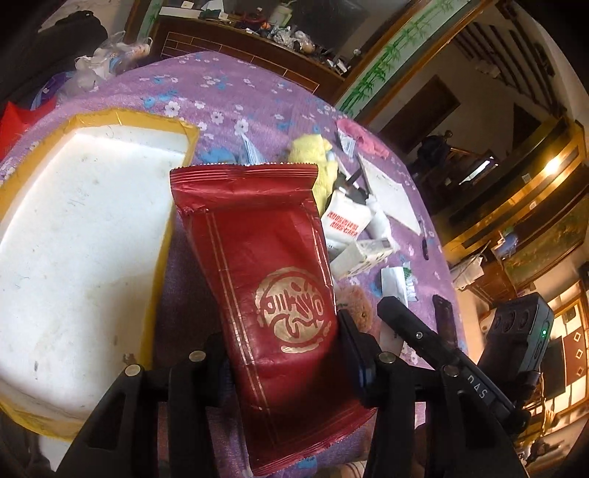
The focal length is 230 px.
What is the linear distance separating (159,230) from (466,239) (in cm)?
245.5

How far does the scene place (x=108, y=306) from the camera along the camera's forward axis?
12.3 centimetres

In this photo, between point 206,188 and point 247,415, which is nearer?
point 247,415

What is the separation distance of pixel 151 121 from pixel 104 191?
99 mm

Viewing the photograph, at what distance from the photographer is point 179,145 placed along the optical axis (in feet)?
0.74

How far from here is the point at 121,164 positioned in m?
0.18

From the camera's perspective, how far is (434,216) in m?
2.12

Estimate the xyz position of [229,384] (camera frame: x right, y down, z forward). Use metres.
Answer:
(-0.025, 0.053, 0.079)

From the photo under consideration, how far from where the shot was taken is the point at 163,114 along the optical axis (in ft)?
0.82

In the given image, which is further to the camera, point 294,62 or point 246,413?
point 294,62

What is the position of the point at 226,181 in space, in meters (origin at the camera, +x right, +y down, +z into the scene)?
(-0.034, -0.038, 0.113)

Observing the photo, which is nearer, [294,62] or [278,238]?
[278,238]

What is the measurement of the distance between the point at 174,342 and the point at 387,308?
0.526 feet

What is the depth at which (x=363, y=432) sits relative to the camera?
0.548 ft

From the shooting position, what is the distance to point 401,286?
6.13 inches

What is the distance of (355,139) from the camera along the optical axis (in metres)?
0.57

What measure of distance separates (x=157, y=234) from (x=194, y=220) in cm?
10.3
